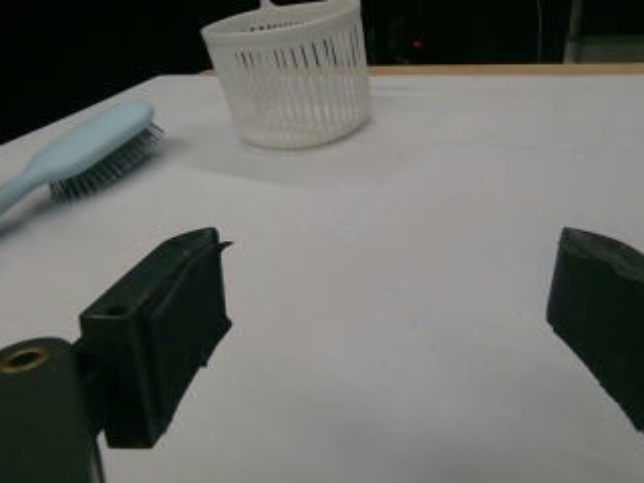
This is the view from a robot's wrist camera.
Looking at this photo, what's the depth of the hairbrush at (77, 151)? 362 mm
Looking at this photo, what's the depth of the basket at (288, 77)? 322 mm
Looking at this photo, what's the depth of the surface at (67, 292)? 265 mm
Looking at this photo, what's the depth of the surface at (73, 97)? 1146 mm
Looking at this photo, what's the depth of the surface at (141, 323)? 66 mm
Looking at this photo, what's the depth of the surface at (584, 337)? 85 mm
